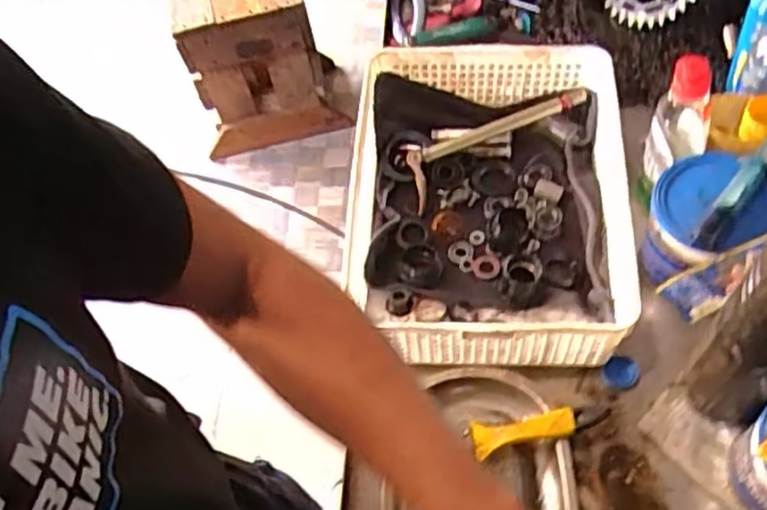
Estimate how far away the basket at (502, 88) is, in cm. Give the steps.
Edge pixels: (491, 44), (491, 366)
Real size ≈ 31.1 cm
Apparent size = 366 − 44 = 322 px
Focal length ≈ 700 px
Depth = focal length × real size ÷ apparent size = 700 × 31.1 ÷ 322 = 67.6 cm
